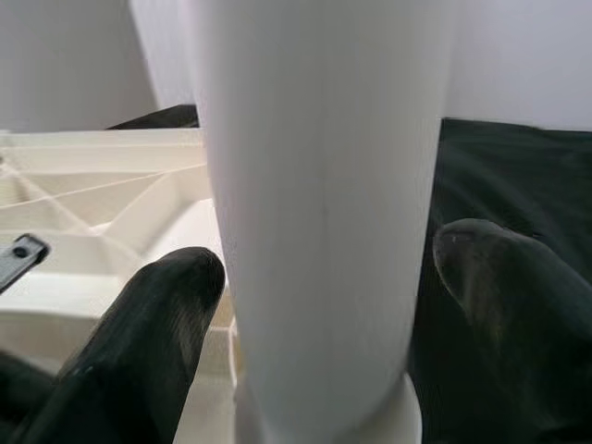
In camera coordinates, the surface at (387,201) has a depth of 6.2 cm.
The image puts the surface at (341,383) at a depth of 7.5 cm.
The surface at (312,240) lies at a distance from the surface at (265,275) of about 1.2 cm.
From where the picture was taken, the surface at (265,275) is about 6.8 cm away.
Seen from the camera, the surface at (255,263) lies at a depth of 6.8 cm.
